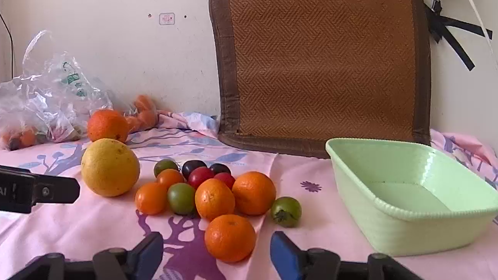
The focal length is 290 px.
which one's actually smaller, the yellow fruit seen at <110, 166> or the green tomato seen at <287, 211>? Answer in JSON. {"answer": "green tomato"}
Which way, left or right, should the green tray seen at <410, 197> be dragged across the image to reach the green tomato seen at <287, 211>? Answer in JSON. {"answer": "left"}
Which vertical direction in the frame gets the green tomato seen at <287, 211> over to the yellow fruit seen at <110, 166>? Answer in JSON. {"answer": "up"}
